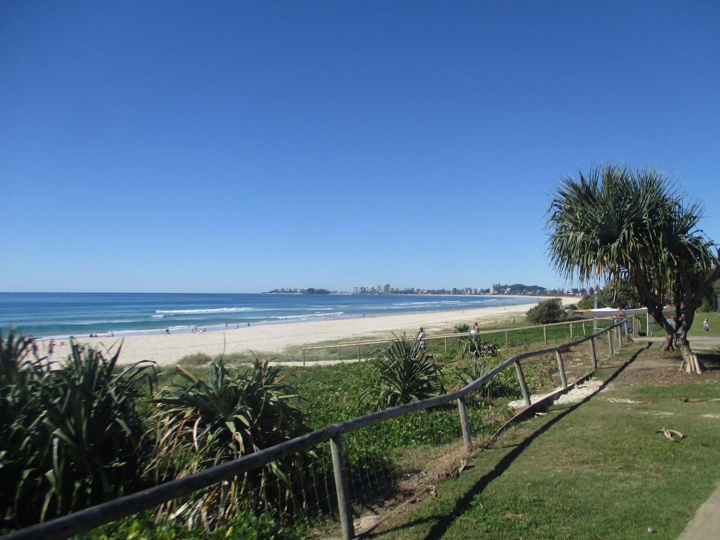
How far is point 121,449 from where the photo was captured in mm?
4477

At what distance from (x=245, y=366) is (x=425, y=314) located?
72.4m

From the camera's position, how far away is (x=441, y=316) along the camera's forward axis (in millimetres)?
71812

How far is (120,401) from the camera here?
456cm

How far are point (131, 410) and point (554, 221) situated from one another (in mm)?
10886

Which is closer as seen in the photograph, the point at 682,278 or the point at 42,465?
the point at 42,465

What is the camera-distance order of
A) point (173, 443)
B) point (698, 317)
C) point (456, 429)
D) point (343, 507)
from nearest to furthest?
1. point (343, 507)
2. point (173, 443)
3. point (456, 429)
4. point (698, 317)

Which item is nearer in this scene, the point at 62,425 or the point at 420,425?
the point at 62,425

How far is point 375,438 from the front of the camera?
701 cm

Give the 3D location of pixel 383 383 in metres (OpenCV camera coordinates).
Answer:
(0.45, 2.14, 9.22)

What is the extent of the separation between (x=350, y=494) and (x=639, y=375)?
8139mm

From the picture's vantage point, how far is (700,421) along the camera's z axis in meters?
6.68

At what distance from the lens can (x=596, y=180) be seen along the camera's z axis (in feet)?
38.4

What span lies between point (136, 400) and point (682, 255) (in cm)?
1116

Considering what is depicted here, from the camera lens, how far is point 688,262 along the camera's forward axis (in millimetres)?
10766

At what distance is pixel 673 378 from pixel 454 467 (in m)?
7.02

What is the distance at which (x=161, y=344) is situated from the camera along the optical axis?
38031mm

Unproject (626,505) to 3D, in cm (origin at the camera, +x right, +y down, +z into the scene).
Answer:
(223, 197, 407)

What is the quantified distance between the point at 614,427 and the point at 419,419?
2.80 meters

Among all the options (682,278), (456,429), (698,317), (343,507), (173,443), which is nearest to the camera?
(343,507)

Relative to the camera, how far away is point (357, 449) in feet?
20.6

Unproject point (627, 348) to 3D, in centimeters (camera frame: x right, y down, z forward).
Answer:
(884, 258, 1612)

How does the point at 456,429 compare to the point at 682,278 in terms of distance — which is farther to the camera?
the point at 682,278
